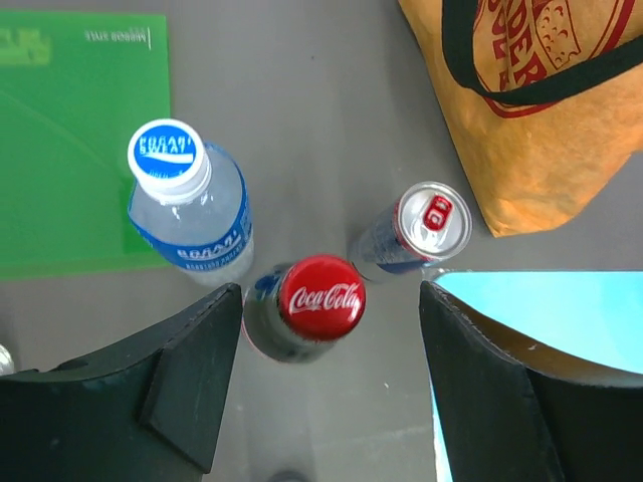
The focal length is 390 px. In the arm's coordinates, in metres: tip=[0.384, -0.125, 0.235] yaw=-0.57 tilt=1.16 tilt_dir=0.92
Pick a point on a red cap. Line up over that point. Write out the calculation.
Red cap: at (323, 295)
Going straight down, the gripper lands at: (329, 292)
Error right in the image ~ -0.007 m
Error up in the image ~ -0.006 m
Image right, in the arm's axes = (cos(yaw), sin(yaw)) = (cos(-0.57), sin(-0.57)) = (0.842, -0.540)
Image up, in the arm's axes = (-sin(yaw), cos(yaw)) = (0.540, 0.842)
Move = error right * image right + error up * image up = -0.007 * (0.842, -0.540) + (-0.006) * (0.540, 0.842) = (-0.009, -0.001) m
New position = tip + move = (0.384, -0.125) + (-0.009, -0.001) = (0.375, -0.126) m
Distance to move = sqrt((-0.009)**2 + (-0.001)**2) = 0.009 m
Lined up to begin with (within 0.02 m)? 0.009 < 0.02, so yes
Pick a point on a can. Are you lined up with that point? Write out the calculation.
Can: at (423, 230)
Going straight down, the gripper lands at: (329, 292)
Error right in the image ~ 0.076 m
Error up in the image ~ 0.054 m
Image right, in the arm's axes = (cos(yaw), sin(yaw)) = (cos(-0.57), sin(-0.57)) = (0.842, -0.540)
Image up, in the arm's axes = (-sin(yaw), cos(yaw)) = (0.540, 0.842)
Move = error right * image right + error up * image up = 0.076 * (0.842, -0.540) + 0.054 * (0.540, 0.842) = (0.093, 0.004) m
New position = tip + move = (0.384, -0.125) + (0.093, 0.004) = (0.477, -0.121) m
Distance to move = sqrt(0.093**2 + 0.004**2) = 0.093 m
Lined up (within 0.02 m)? 0.093 >= 0.02, so no
